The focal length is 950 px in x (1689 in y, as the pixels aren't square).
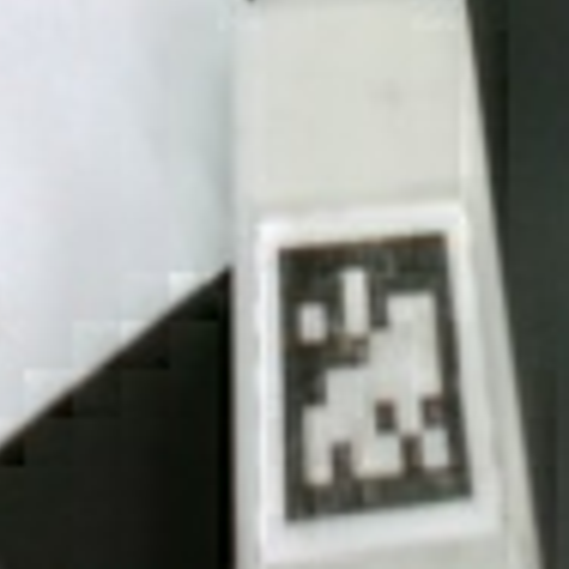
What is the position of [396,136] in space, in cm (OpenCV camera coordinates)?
(1.3, -1.0, 11.3)

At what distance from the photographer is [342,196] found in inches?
4.34

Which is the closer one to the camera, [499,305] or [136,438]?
[499,305]

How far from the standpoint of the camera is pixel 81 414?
0.137 metres

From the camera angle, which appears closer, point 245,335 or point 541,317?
point 245,335

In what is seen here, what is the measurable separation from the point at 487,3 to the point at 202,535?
0.238 ft

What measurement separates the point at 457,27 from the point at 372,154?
0.052ft

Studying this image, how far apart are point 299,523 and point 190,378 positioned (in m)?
0.045

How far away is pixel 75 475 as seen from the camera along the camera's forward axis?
13.4 cm

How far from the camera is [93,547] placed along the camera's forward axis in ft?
0.427

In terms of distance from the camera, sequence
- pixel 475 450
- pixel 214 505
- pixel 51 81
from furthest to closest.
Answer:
pixel 51 81 → pixel 214 505 → pixel 475 450

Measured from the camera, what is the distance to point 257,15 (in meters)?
0.121

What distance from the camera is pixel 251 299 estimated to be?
4.18 inches

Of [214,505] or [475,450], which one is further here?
[214,505]

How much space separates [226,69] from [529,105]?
0.050 metres

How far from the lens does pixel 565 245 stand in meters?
0.144

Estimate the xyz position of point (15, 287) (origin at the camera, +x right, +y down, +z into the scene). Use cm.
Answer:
(-3.9, 0.0, 14.4)

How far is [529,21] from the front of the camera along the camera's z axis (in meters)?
0.161

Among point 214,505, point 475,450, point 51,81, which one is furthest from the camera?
point 51,81

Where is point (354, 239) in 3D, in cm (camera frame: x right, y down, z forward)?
(0.8, -0.3, 10.8)

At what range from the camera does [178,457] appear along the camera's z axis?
0.440ft
